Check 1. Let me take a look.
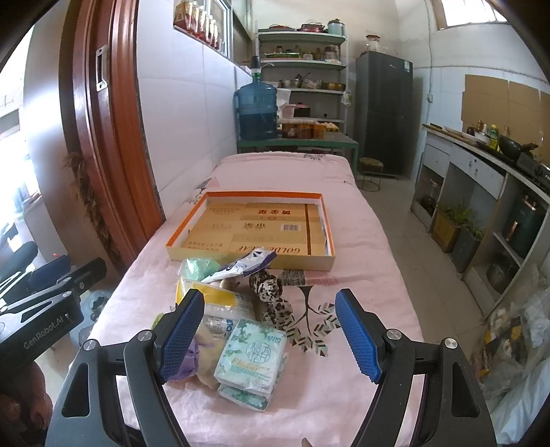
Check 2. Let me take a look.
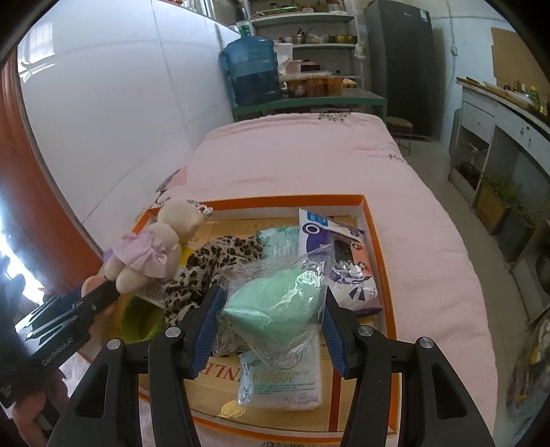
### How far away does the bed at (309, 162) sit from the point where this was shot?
about 35.8 cm

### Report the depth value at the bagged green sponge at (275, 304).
about 9.0 cm

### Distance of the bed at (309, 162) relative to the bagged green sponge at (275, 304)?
about 32.0 cm

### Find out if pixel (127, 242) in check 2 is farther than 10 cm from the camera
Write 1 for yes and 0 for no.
1

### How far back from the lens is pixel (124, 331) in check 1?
about 23.8 cm

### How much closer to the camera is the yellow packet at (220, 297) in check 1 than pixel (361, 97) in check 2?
59.4 cm

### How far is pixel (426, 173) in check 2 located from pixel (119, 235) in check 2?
about 173.8 cm

